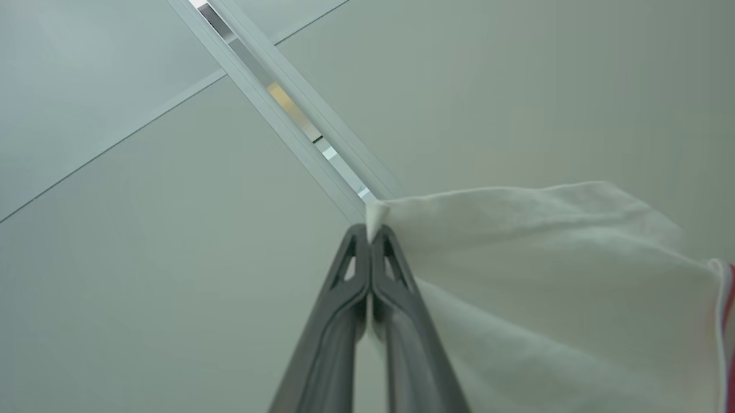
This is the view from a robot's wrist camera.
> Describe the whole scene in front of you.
My gripper's two grey fingers are closed together on the corner of a piece of white cloth, which spreads out to the right. Behind it is a smooth, pale grey-green surface made of panels, crossed by a diagonal channel with shiny, reflective sections. A bit of red shows at the right edge of the view.
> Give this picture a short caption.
Gripper holding a white cloth
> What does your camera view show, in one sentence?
A grey two-fingered gripper pinches the edge of a white cloth against a background of plain, pale panels with a diagonal strip running between them.
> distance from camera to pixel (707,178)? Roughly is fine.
Somewhere near 41 centimetres.
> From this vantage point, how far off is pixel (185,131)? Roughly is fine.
Close to 42 centimetres.
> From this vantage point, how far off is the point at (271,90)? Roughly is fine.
The camera is 43 centimetres from the point at (271,90).
